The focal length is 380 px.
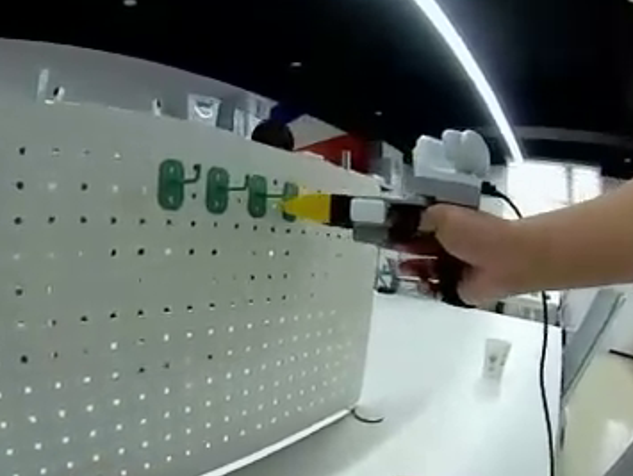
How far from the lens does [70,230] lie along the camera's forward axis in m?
0.236

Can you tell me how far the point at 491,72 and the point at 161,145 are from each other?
406.0 cm

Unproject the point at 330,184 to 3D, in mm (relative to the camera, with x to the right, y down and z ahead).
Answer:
(20, -70, 493)

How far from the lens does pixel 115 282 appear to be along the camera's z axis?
266mm

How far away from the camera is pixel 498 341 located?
84.8 centimetres

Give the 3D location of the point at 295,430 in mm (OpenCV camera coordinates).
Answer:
(-21, 260, 467)

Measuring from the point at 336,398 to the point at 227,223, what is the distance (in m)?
0.339

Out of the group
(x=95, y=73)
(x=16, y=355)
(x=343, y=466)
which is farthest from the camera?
(x=95, y=73)

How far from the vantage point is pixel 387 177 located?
532.7cm

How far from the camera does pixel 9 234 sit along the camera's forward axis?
19.8 centimetres

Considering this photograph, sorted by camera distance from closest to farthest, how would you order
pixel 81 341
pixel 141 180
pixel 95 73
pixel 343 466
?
1. pixel 81 341
2. pixel 141 180
3. pixel 343 466
4. pixel 95 73

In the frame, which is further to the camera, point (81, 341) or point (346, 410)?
point (346, 410)

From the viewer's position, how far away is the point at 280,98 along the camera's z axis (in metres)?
4.004

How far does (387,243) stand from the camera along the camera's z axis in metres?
0.372

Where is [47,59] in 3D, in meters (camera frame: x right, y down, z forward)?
(-1.861, -1.486, 2.086)

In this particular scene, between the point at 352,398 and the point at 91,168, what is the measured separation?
518mm

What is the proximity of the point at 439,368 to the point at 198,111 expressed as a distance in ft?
8.018

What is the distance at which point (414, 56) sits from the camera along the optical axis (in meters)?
3.261

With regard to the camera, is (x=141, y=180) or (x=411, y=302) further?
(x=411, y=302)

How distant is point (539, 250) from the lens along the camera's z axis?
28.3cm

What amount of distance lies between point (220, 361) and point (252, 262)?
106 millimetres

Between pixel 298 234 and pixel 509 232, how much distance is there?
0.786ft

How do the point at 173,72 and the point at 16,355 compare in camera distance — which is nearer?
the point at 16,355
